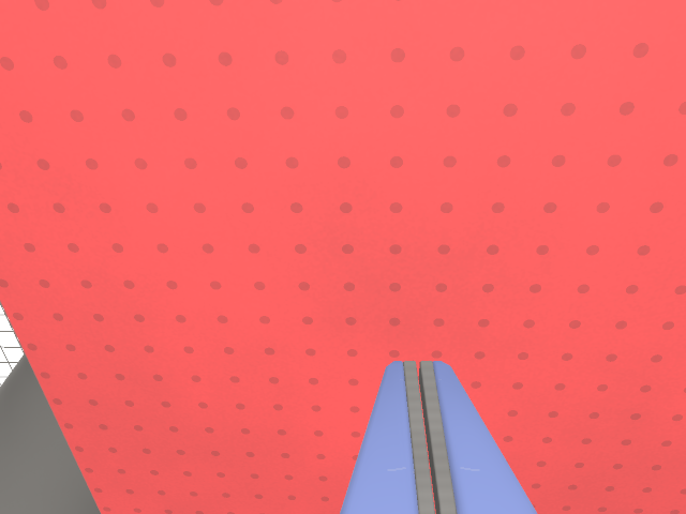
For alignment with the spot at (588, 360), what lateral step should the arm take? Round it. Looks like 4 cm to the right.
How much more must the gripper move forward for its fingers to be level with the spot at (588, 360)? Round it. Something like 2 cm.
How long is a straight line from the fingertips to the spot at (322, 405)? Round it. The spot at (322, 405) is 5 cm away.
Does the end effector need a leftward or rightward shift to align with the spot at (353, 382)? From what I can see, left.
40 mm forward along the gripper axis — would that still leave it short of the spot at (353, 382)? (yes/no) no
